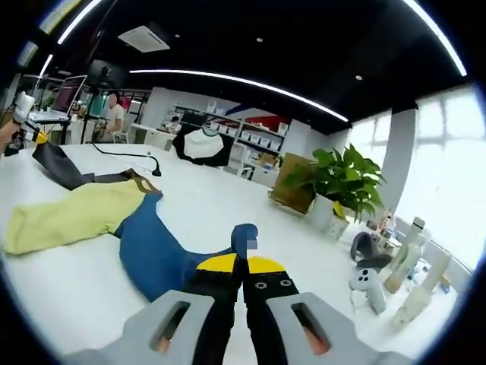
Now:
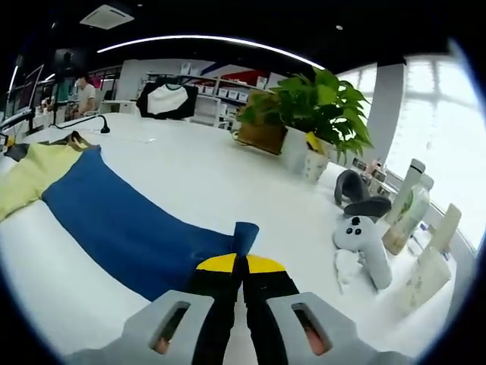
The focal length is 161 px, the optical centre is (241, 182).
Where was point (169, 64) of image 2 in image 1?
[196, 99]
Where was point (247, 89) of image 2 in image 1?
[269, 135]
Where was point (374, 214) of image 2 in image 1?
[379, 266]
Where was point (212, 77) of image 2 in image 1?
[236, 118]
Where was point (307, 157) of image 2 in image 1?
[332, 220]
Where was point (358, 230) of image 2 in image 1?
[366, 278]
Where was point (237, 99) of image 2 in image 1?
[258, 144]
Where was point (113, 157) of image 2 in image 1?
[183, 212]
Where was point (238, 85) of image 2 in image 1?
[261, 130]
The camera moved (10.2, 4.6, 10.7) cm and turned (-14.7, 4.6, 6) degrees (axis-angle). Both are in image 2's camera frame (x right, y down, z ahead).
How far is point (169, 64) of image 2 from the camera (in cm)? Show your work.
In image 1: (196, 99)
Lens distortion: too large to triangulate
Depth: about 399.2 cm
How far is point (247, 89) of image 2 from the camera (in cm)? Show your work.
In image 1: (269, 135)
Lens distortion: too large to triangulate
Depth: about 427.7 cm
